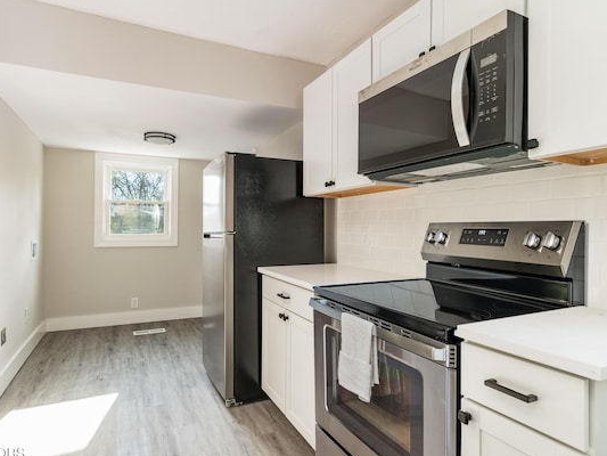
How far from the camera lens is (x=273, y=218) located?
2570 millimetres

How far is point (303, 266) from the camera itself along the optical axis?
2.57 m

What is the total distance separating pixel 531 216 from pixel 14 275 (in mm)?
3554

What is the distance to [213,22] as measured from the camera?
230 cm

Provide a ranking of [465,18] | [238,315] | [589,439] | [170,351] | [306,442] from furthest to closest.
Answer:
[170,351], [238,315], [306,442], [465,18], [589,439]

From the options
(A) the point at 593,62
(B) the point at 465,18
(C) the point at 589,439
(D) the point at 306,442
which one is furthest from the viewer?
(D) the point at 306,442

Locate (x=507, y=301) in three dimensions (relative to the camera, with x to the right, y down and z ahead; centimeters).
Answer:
(75, 27, 139)

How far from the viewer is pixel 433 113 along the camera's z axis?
142cm

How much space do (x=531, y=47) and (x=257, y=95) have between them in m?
1.86

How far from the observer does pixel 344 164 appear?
6.99 feet

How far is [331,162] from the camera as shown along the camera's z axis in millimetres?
2251

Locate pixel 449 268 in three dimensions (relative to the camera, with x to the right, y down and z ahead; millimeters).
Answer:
(678, 190, 1747)

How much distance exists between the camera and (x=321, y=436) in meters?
1.66

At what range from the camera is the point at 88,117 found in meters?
2.99

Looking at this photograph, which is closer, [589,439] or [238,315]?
[589,439]

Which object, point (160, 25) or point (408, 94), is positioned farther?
point (160, 25)

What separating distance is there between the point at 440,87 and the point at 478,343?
92 centimetres

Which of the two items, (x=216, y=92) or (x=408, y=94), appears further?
(x=216, y=92)

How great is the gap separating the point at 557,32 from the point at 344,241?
1.74m

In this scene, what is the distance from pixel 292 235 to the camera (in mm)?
2633

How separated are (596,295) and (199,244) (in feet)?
14.3

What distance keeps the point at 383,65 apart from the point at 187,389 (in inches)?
99.2

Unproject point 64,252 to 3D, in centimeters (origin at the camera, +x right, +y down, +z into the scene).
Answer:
(-282, 29, 420)
